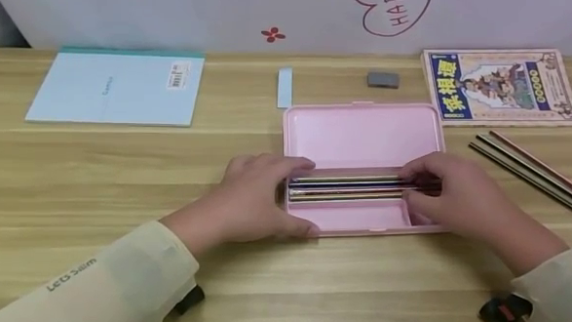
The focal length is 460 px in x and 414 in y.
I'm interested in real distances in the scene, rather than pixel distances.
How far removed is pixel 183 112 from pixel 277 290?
283mm

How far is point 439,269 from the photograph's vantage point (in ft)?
1.656

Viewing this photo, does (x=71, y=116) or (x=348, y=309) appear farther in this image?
(x=71, y=116)

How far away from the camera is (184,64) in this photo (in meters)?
0.674

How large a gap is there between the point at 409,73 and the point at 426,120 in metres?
0.141

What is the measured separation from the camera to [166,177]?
1.904ft

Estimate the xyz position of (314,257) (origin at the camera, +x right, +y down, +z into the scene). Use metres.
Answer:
(0.032, 0.116, 0.519)

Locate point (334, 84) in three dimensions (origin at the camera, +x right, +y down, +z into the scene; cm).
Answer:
(7.0, -12.1, 65.5)

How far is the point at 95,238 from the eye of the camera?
50.8 centimetres

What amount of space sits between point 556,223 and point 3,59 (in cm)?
77.6

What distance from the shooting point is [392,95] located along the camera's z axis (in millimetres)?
630

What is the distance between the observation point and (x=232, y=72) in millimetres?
673

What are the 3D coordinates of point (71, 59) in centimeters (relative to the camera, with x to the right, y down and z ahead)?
(-30.6, -16.3, 67.4)

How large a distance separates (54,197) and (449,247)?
451 millimetres

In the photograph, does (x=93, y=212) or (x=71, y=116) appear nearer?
(x=93, y=212)

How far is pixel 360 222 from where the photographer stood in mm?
523

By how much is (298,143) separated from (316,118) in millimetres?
40

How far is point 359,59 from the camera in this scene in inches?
27.73

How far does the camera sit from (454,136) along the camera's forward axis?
605mm

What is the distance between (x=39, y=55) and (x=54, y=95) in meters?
0.103
